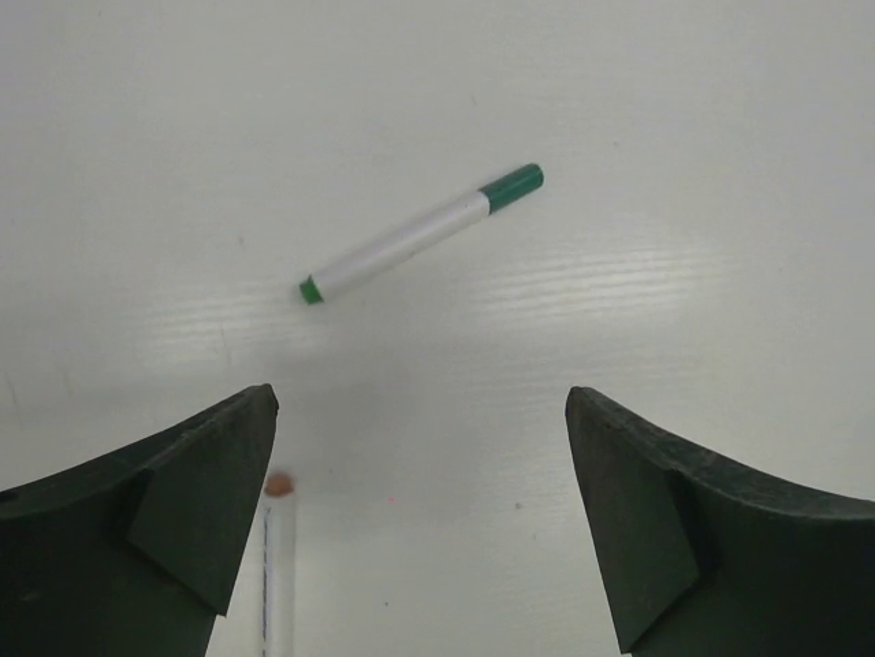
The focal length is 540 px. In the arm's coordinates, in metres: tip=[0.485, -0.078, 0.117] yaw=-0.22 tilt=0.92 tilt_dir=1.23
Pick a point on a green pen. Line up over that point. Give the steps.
Green pen: at (404, 247)
Spot straight below the gripper: (393, 376)
Error right in the picture ≈ 0.004 m
Error up in the picture ≈ 0.059 m
Picture right, in the arm's axes = (cos(yaw), sin(yaw)) = (cos(-0.22), sin(-0.22)) = (0.976, -0.218)
Picture up, in the arm's axes = (-sin(yaw), cos(yaw)) = (0.218, 0.976)
Move = error right × picture right + error up × picture up = 0.004 × (0.976, -0.218) + 0.059 × (0.218, 0.976) = (0.017, 0.057) m
Goal = tip + move = (0.485, -0.078) + (0.017, 0.057) = (0.502, -0.021) m
Length of the move = √(0.017² + 0.057²) = 0.059 m
Lined up before moving (within 0.02 m)? 0.059 ≥ 0.02, so no
